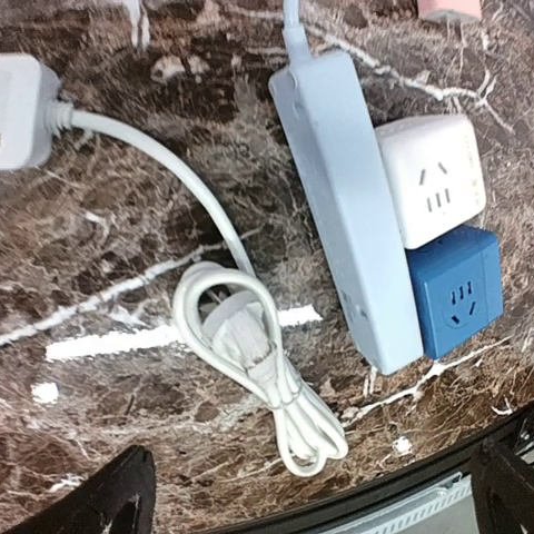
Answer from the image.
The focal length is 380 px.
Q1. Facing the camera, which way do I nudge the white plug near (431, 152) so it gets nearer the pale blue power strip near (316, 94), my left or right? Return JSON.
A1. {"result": "right"}

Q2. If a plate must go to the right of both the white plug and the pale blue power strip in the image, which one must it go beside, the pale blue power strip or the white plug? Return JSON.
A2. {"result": "the white plug"}

